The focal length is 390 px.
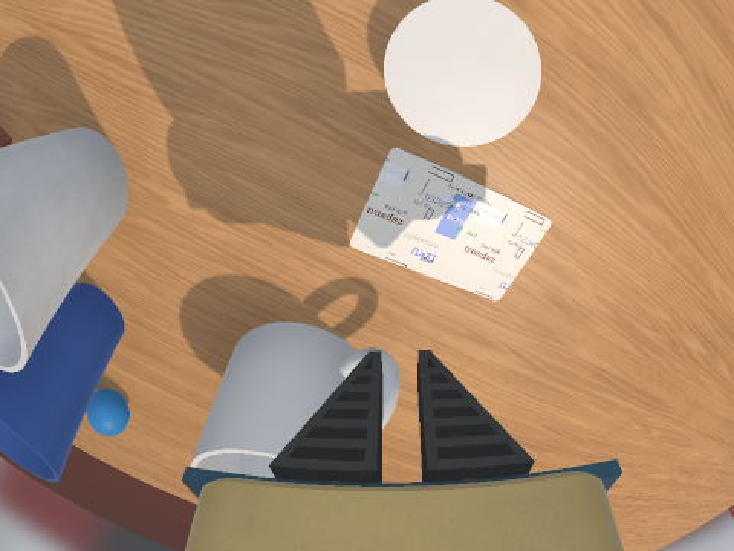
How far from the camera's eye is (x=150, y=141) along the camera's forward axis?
6.47 inches

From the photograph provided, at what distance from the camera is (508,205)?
17.2 cm

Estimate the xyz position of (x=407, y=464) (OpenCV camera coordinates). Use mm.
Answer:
(32, 160, 304)

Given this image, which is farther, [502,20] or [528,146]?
[528,146]

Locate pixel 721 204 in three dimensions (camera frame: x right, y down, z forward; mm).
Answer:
(202, -42, 157)

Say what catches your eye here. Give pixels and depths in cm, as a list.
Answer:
- cap (462,71): 11.7 cm
- card (447,225): 18.0 cm
- cup (19,233): 9.9 cm
- ball (107,412): 25.2 cm
- mug (279,394): 17.7 cm

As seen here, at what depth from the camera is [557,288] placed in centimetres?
19.7

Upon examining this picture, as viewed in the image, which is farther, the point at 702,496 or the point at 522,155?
the point at 702,496

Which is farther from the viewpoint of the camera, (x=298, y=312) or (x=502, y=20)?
(x=298, y=312)

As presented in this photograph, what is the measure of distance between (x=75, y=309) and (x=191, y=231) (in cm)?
9.8

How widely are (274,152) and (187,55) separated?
0.06 metres

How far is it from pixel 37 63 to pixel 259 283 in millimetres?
184

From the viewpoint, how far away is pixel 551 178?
163mm

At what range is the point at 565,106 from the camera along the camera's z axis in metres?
0.14

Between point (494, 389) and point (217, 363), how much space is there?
0.19 m

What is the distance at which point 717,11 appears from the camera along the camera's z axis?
10.1 centimetres

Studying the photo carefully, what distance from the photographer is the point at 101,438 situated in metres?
0.34

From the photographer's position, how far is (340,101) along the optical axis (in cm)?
15.2
